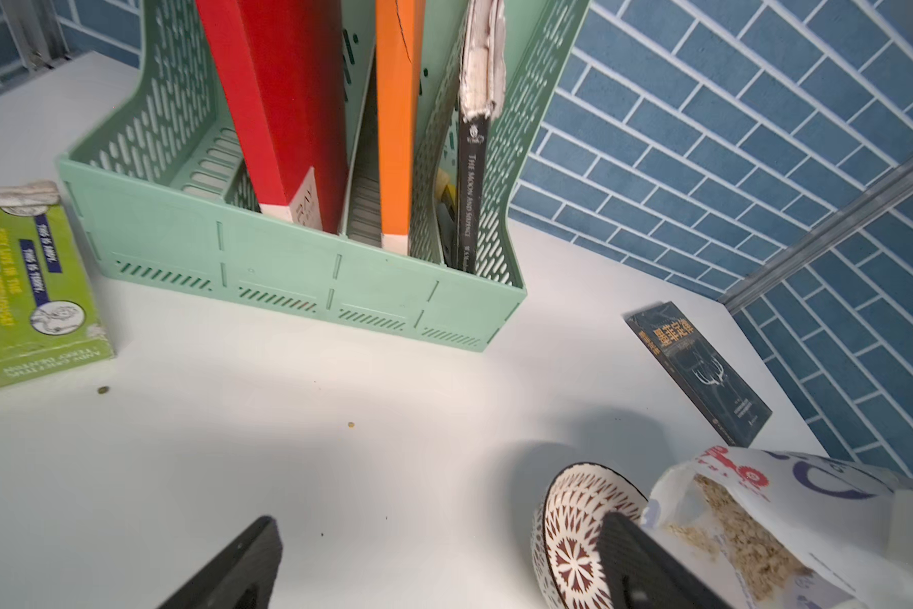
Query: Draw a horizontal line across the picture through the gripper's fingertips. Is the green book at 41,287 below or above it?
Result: Above.
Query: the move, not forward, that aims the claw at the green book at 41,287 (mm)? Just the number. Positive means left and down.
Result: (247, -13)
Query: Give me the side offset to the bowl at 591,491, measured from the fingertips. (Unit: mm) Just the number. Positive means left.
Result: -119
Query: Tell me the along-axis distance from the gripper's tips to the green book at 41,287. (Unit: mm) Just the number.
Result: 137
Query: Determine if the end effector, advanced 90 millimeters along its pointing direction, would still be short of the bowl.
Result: Yes.
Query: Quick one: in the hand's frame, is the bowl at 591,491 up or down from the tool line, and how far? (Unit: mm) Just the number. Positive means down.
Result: 143
